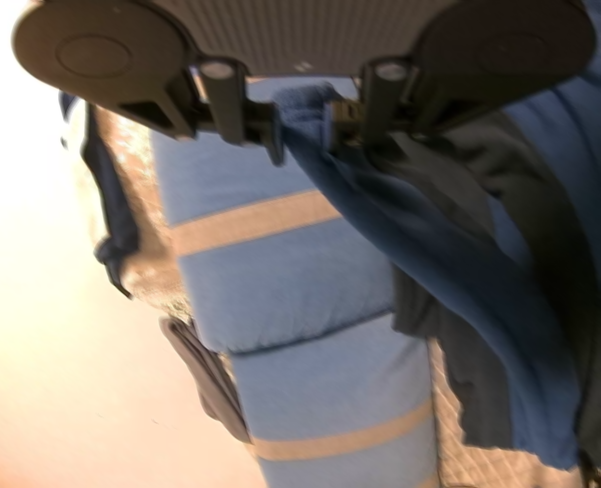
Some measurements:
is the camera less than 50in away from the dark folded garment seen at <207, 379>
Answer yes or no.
Yes
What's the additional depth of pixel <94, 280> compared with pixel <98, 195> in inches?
7.6
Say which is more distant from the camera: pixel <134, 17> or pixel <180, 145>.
pixel <180, 145>
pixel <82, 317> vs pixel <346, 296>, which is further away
pixel <82, 317>
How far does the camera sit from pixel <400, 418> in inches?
15.4
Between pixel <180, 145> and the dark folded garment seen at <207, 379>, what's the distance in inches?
15.9
